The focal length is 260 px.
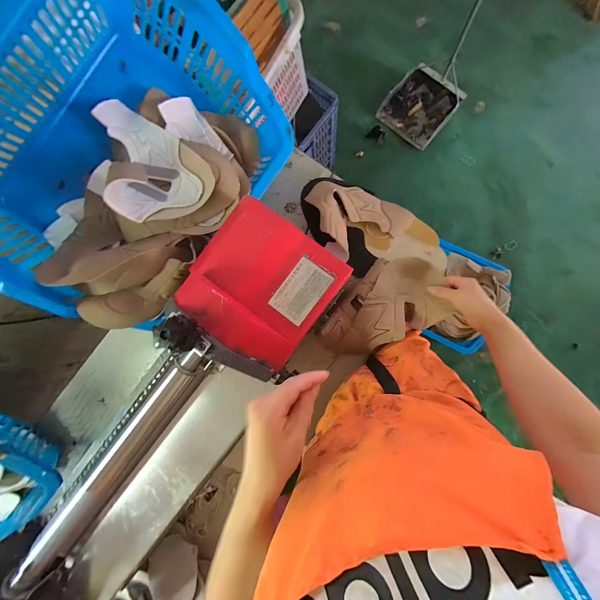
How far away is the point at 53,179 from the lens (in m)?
0.516

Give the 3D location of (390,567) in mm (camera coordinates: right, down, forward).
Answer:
(58, 170, 167)

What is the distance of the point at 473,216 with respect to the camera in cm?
124.3

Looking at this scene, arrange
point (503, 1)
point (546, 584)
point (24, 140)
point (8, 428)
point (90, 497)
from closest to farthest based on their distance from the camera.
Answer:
point (546, 584) < point (90, 497) < point (24, 140) < point (8, 428) < point (503, 1)

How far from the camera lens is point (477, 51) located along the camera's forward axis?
4.249ft

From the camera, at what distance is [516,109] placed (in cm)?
129.9

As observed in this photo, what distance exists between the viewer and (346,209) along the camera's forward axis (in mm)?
565

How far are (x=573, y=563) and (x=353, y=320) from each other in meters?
0.397

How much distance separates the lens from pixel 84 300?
1.476 ft

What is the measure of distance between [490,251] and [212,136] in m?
1.320

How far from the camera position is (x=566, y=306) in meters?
1.164

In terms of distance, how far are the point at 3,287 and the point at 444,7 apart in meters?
2.023

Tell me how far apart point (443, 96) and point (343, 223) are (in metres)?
1.201

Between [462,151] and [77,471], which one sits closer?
[77,471]

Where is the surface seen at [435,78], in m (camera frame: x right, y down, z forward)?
(0.641, -1.045, 1.239)

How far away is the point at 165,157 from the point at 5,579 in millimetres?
730

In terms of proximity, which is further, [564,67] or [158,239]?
[564,67]

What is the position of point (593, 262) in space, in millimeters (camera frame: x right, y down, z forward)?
(1299, -165, 1159)

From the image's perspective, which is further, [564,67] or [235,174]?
[564,67]

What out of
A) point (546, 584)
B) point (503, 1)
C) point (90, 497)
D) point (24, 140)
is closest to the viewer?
point (546, 584)

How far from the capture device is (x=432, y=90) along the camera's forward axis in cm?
127.9

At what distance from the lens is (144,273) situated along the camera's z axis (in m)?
0.465

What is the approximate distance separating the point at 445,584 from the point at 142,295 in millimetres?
520
